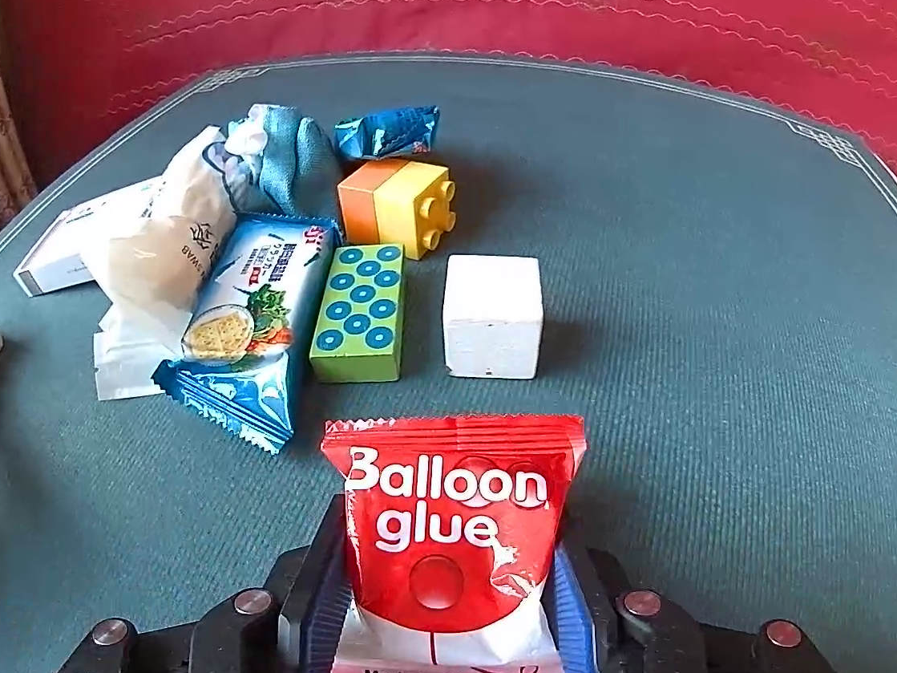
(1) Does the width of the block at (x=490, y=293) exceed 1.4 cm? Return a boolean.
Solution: true
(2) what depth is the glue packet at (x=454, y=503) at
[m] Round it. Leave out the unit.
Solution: 0.09
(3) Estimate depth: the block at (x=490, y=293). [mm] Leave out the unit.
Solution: 151
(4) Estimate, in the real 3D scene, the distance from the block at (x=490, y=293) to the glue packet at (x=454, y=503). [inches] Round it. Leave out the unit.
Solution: 3
